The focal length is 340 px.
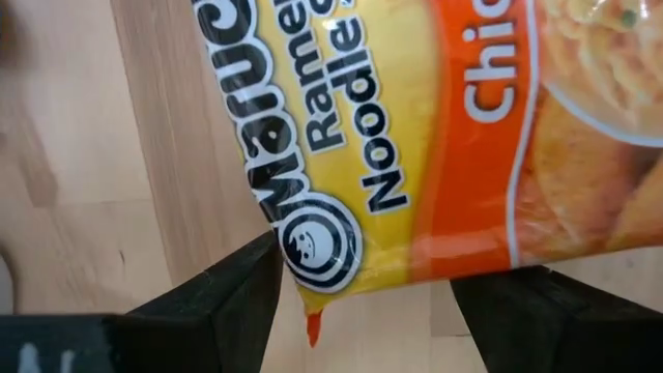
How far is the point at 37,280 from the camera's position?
0.126m

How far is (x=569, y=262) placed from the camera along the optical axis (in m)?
0.111

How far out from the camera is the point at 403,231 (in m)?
0.068

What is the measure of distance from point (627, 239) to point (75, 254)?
16.3 cm

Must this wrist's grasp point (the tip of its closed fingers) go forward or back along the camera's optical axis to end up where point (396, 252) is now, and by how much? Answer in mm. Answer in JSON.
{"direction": "back", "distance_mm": 40}

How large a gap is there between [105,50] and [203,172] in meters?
0.048

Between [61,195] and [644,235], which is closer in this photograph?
[644,235]

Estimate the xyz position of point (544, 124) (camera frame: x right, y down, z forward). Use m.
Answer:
(0.038, -0.012, 0.061)

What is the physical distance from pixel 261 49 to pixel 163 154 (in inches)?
2.54

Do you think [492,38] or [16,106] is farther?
[16,106]

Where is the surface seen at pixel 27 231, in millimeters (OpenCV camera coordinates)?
(-112, 15, 122)

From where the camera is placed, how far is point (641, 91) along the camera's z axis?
5.8 centimetres

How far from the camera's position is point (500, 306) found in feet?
0.248

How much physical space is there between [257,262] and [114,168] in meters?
0.069

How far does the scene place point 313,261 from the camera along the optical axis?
0.072 meters

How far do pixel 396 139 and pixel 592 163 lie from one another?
0.036 metres

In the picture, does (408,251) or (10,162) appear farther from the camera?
(10,162)

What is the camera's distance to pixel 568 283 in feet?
0.224

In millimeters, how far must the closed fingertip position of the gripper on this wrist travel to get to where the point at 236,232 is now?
44

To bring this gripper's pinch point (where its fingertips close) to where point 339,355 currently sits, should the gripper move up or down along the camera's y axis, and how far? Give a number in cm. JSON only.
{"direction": "down", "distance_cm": 4.3}

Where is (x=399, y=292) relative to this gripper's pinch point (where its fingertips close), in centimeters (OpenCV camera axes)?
(1.3, 1.7, 0.8)

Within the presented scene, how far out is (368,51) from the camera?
0.204ft

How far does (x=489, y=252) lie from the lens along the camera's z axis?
0.067 metres

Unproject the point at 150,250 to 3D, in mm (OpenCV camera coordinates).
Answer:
(-66, 22, 120)

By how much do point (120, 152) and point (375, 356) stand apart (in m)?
0.115
